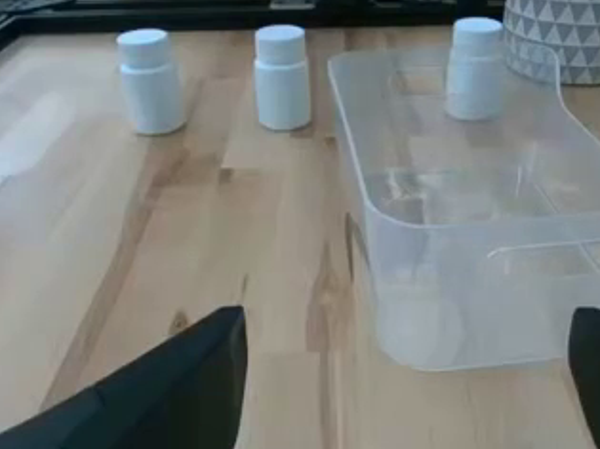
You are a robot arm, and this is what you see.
Query: I need to know which is nearer the camera, the surface at (545, 21) or the surface at (519, 292). Format: JSON
Result: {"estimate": "surface at (519, 292)"}
Query: Calculate the distance from the surface at (94, 195) to the surface at (14, 29). [mm] Format: JSON
Result: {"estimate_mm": 410}
Query: i need the depth for the surface at (138, 181)
[mm] Format: JSON
Result: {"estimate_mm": 453}
Query: Looking at this photo, what's the depth of the surface at (94, 195)? [mm] Format: JSON
Result: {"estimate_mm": 440}
Query: How much distance lies between the surface at (519, 292) and the surface at (545, 21), point to point? [mm] Format: JSON
Result: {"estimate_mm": 441}
Query: How far is the surface at (319, 347) away from the surface at (149, 417)? [mm] Format: JSON
Result: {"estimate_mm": 236}
Query: the surface at (149, 417) or the surface at (14, 29) nearer to camera
Format: JSON
Result: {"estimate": "surface at (149, 417)"}
